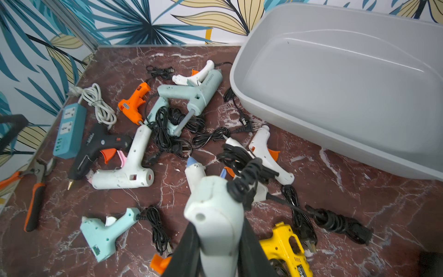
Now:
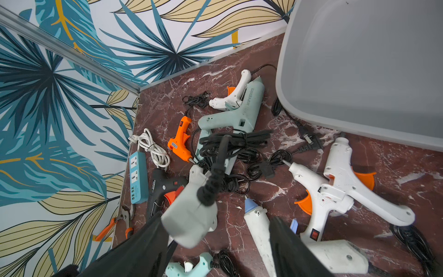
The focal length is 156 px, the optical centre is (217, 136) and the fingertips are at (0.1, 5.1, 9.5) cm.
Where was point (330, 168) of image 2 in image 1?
[253, 142]
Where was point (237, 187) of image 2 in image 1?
[180, 150]
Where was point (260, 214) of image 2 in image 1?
[199, 167]
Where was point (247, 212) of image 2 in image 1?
[187, 166]
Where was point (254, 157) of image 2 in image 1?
[200, 128]
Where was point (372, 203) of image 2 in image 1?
[273, 167]
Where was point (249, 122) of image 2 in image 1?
[203, 98]
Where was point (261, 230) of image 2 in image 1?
[196, 178]
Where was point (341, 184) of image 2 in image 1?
[258, 153]
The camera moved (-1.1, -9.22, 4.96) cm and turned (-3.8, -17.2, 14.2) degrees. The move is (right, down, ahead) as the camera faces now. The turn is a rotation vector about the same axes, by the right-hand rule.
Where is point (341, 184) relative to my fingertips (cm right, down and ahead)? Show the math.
Match in image 1: (258, 153)
Lens distortion: small
Corrected for the turn = (258, 153) rotated by (3.8, 17.2, -14.2) degrees = (316, 126)
Parallax in y = 126 - 184 = -58 px
Pixels from centre = 126 - 136 = -10 px
Depth = (focal length × move down - pixels from centre × move ahead) / parallax = (156 × (-9.22) - (-10) × 4.96) / (-58) = (-1438.32 - (-49.6)) / (-58) = -1388.72 / (-58) = 23.9 cm
Right of the camera ≈ 19.0 cm
Down from the camera ≈ 6.9 cm
Offset = (right, down, depth) - fingertips = (19.0, 6.9, 23.9) - (0.1, 5.1, 9.5) = (18.9, 1.8, 14.4) cm
Would the fingertips close on that exact spot? no
